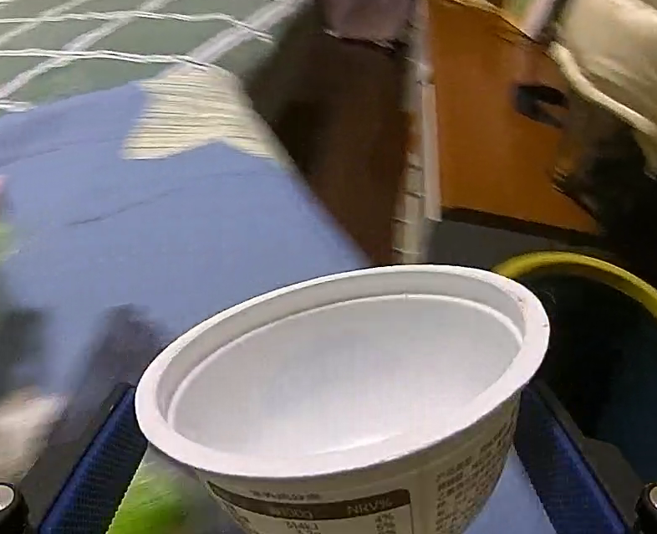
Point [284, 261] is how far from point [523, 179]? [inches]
22.3
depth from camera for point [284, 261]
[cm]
31.5
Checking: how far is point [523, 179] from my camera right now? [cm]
75.5
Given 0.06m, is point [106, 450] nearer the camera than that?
no
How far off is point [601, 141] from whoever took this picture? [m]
0.653
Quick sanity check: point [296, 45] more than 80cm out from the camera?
yes
